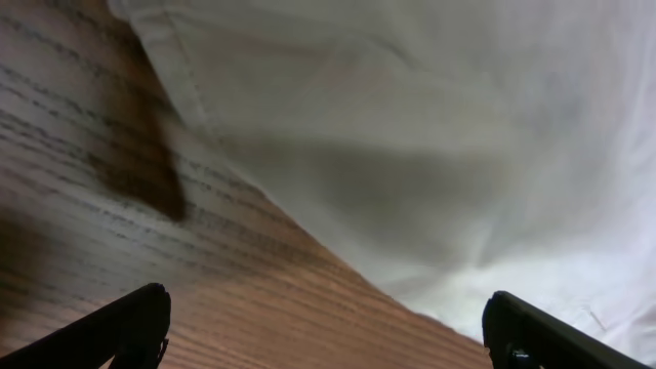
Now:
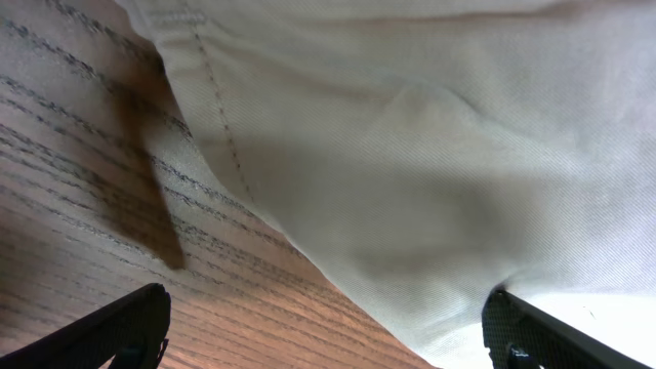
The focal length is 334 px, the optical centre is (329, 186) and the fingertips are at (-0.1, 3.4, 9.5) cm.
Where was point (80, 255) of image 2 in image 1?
[80, 233]
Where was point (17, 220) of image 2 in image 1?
[20, 201]
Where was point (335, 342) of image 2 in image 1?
[326, 310]
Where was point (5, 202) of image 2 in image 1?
[9, 184]
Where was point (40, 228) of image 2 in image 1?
[41, 207]
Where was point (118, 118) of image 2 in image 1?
[104, 98]
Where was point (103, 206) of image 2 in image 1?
[97, 183]
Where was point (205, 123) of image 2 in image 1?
[180, 84]
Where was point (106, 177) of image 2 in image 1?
[98, 156]
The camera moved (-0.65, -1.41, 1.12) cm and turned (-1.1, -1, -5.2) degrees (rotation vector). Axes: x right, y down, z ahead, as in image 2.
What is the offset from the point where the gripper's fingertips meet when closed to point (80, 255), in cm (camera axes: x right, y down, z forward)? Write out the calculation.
In image 1: (80, 233)
Lens distortion: small
Without the rotation = (80, 233) rotated by (1.1, 1, 5.2) degrees = (87, 204)
Parallax in y = 204 − 255 = -51 px
Pixels from centre = 204 − 186 = 18 px
Depth = (focal length × move down − pixels from centre × move ahead) ÷ parallax = (334 × (-1.41) − 18 × 1.12) ÷ (-51) = (-470.94 − 20.16) ÷ (-51) = -491.1 ÷ (-51) = 9.6 cm
Right of the camera = (x − centre x) × depth ÷ focal length = (80 − 329) × 9.6 ÷ 334 = -7.2 cm
Down from the camera = (y − centre y) × depth ÷ focal length = (255 − 186) × 9.6 ÷ 334 = 2.0 cm
From the fingertips = (right, down, depth) − fingertips = (-7.2, 2.0, 9.6) − (-0.1, 3.4, 9.5) = (-7.1, -1.4, 0.1) cm
If I closed now, would that point be between the fingertips? no
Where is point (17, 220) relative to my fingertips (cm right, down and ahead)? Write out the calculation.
In image 1: (20, 201)
Lens distortion: small
Without the rotation = (20, 201) rotated by (1.1, 1, 5.2) degrees = (31, 167)
Parallax in y = 167 − 220 = -53 px
Pixels from centre = 167 − 186 = -19 px
Depth = (focal length × move down − pixels from centre × move ahead) ÷ parallax = (334 × (-1.41) − (-19) × 1.12) ÷ (-53) = (-470.94 − (-21.28)) ÷ (-53) = -449.66 ÷ (-53) = 8.5 cm
Right of the camera = (x − centre x) × depth ÷ focal length = (17 − 329) × 8.5 ÷ 334 = -7.9 cm
Down from the camera = (y − centre y) × depth ÷ focal length = (220 − 186) × 8.5 ÷ 334 = 0.9 cm
From the fingertips = (right, down, depth) − fingertips = (-7.9, 0.9, 8.5) − (-0.1, 3.4, 9.5) = (-7.8, -2.5, -1.0) cm
If I closed now, would that point be between the fingertips? no
